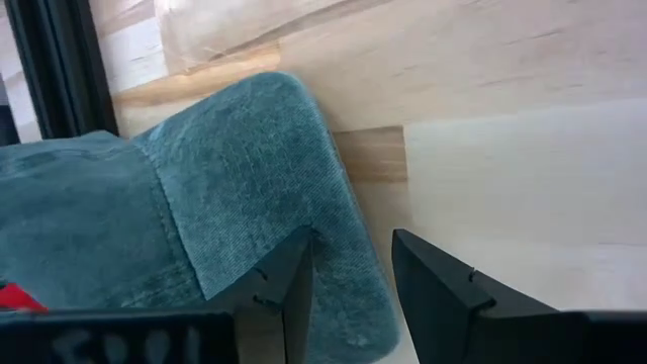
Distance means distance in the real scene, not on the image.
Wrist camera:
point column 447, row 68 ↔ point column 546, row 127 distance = 3.8 centimetres
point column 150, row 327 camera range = 3.6 centimetres
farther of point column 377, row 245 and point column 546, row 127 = point column 377, row 245
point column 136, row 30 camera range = 19.7 centimetres
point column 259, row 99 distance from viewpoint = 12.9 centimetres
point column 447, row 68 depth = 11.5 centimetres
